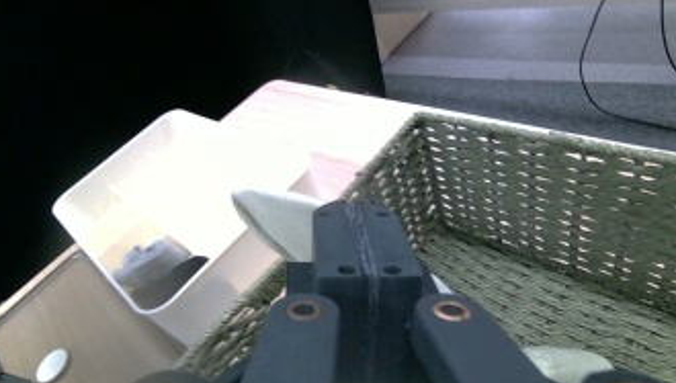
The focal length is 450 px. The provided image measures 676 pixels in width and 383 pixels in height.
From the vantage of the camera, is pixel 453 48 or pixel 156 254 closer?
pixel 156 254

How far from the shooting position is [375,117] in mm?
547

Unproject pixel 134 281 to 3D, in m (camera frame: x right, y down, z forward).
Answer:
(-0.174, 0.077, 0.367)

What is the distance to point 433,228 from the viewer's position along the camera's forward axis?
383 mm

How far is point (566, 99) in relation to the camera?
55.96 inches

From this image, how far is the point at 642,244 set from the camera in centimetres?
26.6

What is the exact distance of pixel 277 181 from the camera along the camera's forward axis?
1.587 feet

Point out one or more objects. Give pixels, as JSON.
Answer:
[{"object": "beige sock", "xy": [275, 218]}]

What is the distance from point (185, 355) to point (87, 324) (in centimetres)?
29.1

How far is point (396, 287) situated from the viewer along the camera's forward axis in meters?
0.08

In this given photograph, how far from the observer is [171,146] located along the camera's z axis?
1.910ft

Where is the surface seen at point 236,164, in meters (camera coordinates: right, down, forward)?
(-0.121, -0.032, 0.525)

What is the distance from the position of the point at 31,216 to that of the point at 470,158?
1279 millimetres

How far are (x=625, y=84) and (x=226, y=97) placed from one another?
1.24 metres

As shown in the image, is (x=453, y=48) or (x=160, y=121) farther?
(x=453, y=48)

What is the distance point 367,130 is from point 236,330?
33.6 centimetres

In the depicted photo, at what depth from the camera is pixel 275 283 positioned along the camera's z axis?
26.1cm

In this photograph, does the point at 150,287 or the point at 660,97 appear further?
the point at 660,97
